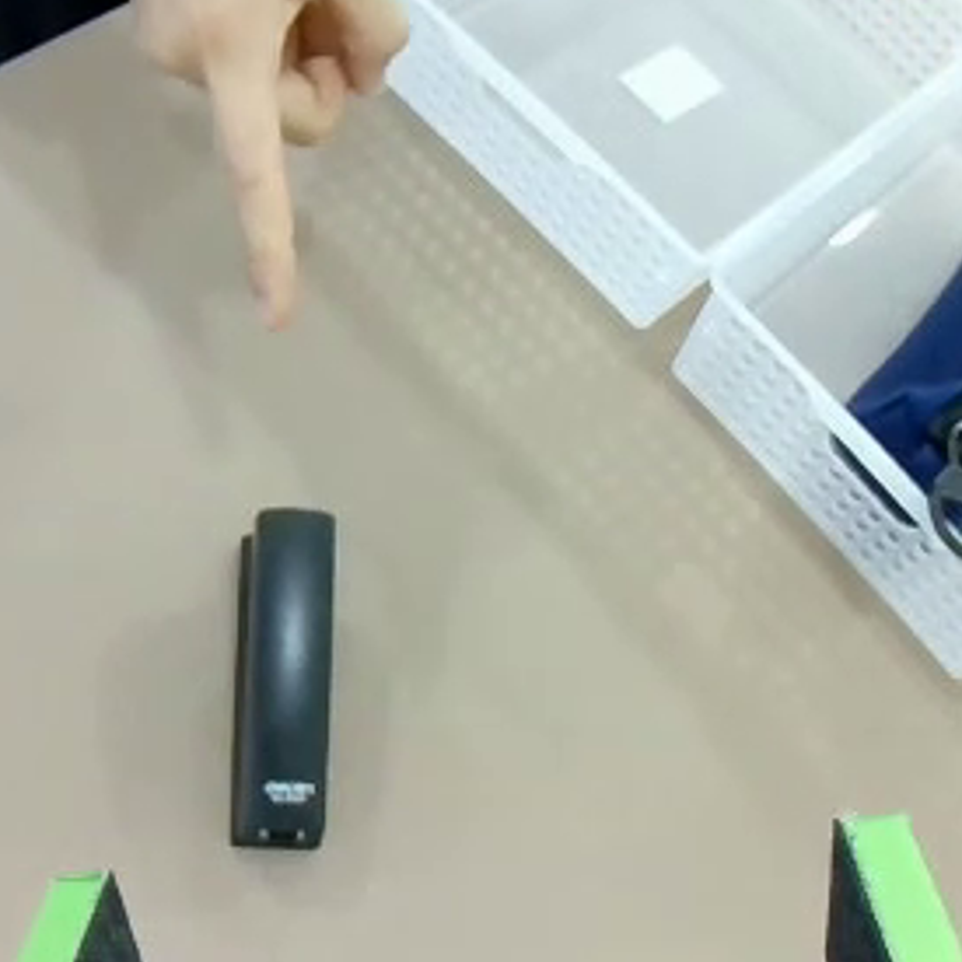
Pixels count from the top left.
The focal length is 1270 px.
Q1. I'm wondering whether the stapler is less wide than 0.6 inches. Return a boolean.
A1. false

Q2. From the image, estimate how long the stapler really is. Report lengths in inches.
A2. 4.6 inches

